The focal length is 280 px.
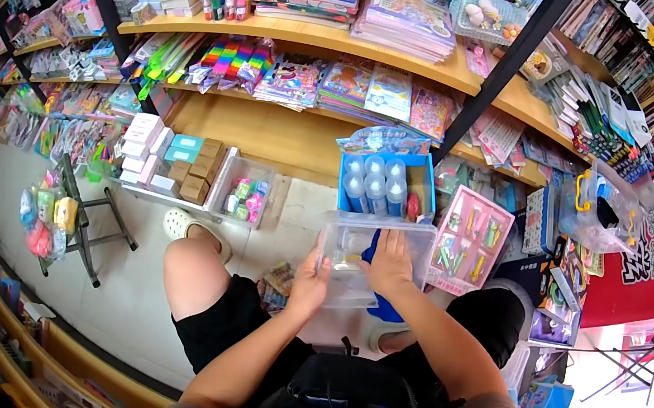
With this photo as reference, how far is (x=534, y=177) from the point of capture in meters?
0.682

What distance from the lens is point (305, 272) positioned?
0.414m

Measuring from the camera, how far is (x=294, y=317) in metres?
0.368

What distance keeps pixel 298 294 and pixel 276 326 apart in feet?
0.186

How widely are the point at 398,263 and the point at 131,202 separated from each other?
970 millimetres

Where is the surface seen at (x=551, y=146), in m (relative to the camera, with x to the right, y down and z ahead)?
(0.760, -0.206, 0.707)

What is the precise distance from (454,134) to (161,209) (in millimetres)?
952

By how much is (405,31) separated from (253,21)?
29.7 cm

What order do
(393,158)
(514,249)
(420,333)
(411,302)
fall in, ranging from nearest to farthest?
(420,333), (411,302), (393,158), (514,249)

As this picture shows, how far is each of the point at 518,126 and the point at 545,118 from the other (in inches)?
9.09

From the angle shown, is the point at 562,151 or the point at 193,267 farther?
the point at 562,151

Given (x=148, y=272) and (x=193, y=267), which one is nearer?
(x=193, y=267)

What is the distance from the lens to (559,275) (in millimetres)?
484

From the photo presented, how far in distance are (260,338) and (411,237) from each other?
22.64 inches

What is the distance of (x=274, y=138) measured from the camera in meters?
0.932

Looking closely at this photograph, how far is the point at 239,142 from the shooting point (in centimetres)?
91.7

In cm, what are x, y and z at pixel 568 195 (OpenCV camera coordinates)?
(69.1, -3.3, 57.8)

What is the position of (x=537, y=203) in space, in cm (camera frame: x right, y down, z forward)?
(62.9, -0.8, 66.4)

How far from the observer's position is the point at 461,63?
49.4 centimetres

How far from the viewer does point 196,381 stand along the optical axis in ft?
1.014

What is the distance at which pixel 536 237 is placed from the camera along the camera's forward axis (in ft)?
2.066

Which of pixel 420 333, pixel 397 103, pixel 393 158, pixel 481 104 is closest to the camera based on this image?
pixel 420 333
